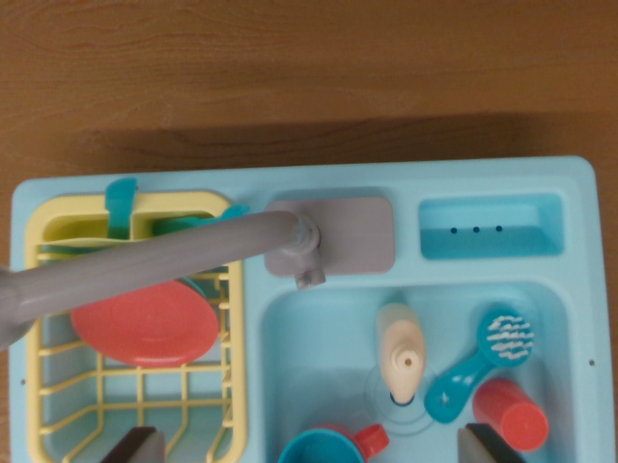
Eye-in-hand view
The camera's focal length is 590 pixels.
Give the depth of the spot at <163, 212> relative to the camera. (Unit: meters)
0.391 meters, roughly.
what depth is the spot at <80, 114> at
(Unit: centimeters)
About 50.2 centimeters.
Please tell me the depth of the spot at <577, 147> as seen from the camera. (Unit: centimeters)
Looks like 48.8 centimeters.
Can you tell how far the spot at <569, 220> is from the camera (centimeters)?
I'd estimate 38.9 centimeters.
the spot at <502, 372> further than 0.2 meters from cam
Yes.
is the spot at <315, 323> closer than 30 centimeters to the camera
No.
